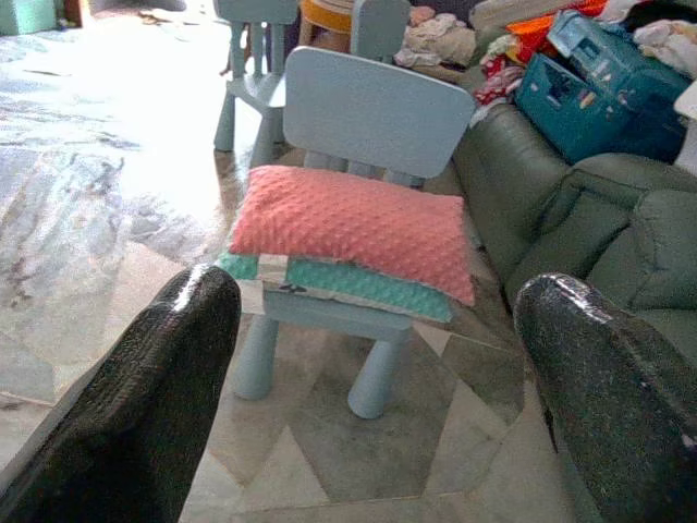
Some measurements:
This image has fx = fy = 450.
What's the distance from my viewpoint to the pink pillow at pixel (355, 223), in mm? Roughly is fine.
752 mm
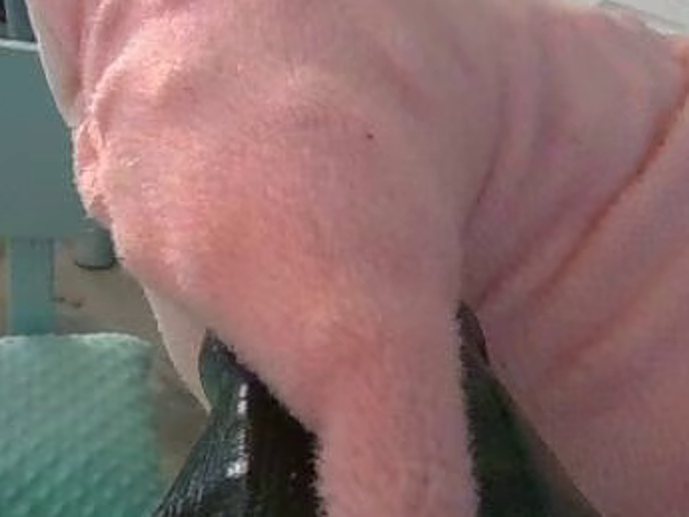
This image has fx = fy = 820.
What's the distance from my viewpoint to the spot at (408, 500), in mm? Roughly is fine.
58 mm
